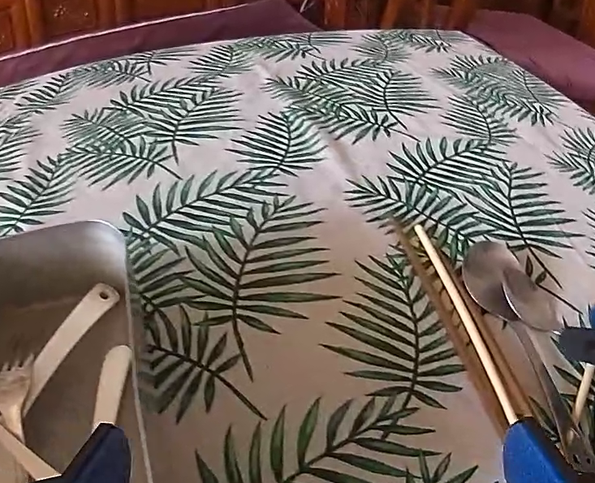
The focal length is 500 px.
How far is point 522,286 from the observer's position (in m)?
0.280

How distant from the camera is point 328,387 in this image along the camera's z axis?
0.777 ft

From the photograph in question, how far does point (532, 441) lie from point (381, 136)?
1.178ft

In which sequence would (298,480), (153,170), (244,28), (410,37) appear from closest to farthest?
(298,480), (153,170), (410,37), (244,28)

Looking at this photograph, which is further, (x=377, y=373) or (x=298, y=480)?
(x=377, y=373)

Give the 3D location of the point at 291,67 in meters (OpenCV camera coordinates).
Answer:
(-0.008, -0.200, 0.551)

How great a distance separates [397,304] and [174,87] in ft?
1.175

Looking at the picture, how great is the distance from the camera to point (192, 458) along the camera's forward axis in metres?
0.206

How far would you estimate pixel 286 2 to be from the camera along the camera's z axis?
117.1cm

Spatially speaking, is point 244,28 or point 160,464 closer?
point 160,464

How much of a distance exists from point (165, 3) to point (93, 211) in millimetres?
978

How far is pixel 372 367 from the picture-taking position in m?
0.247

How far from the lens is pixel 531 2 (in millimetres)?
1363

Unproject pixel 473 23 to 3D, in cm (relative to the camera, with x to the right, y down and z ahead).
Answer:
(42.2, -54.3, 109.1)

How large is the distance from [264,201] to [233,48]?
0.338 m

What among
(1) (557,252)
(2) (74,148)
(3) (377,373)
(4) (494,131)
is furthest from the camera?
(4) (494,131)

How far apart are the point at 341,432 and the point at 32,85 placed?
0.548m

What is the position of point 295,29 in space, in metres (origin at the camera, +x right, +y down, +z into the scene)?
(-0.007, -0.458, 1.009)

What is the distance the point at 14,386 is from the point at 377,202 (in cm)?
26.1

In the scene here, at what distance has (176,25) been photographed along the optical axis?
1.041 m

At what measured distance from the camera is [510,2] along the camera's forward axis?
1.354 m

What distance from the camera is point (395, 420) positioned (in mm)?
223

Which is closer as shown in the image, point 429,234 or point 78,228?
point 78,228
